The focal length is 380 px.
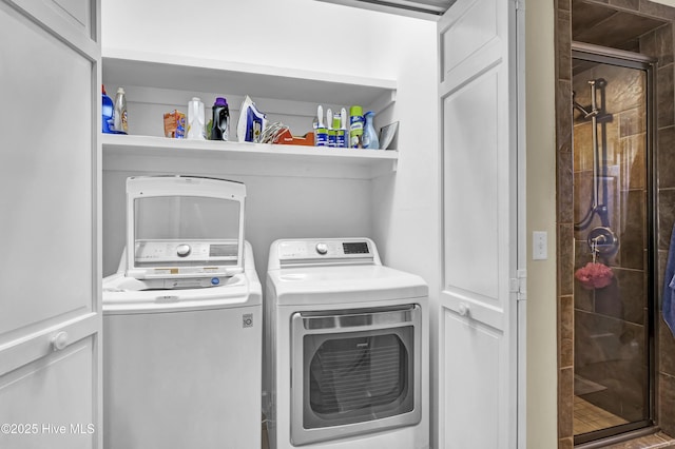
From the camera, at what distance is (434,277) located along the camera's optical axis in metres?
1.85

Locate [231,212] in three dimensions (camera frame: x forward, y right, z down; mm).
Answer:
(2170, -604, -69)

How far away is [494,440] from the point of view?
125 centimetres

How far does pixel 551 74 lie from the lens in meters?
1.34

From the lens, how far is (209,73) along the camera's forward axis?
204 cm

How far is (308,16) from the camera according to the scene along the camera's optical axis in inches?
96.8

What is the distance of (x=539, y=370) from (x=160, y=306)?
1.39 meters

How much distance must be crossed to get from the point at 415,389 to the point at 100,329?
130cm

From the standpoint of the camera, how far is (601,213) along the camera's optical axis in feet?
6.10

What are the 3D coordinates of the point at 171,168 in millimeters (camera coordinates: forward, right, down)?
(2229, -973, -330)

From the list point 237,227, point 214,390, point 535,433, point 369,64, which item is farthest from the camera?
point 369,64

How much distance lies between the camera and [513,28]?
119 cm

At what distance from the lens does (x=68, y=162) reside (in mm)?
1082

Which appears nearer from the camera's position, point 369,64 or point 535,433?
point 535,433

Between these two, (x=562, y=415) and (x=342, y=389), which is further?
(x=342, y=389)

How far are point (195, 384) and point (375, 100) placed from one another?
6.32ft

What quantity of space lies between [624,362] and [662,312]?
0.30 m

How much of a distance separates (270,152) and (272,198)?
0.44 m

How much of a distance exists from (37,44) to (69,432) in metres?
1.05

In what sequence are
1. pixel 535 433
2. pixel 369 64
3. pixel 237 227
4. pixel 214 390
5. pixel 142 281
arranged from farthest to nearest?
pixel 369 64
pixel 237 227
pixel 142 281
pixel 214 390
pixel 535 433

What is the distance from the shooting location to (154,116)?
2219mm

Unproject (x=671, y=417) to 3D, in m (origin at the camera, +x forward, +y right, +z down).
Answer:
(1.71, 1.50, 0.87)
